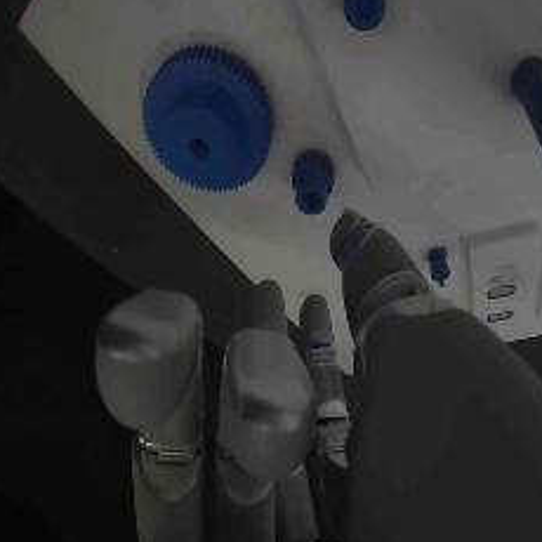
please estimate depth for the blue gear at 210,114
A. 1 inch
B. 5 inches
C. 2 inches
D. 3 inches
B.

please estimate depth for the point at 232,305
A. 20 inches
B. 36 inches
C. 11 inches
C.

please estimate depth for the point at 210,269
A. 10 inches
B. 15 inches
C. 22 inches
A.

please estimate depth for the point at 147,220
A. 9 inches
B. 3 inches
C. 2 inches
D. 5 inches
A.

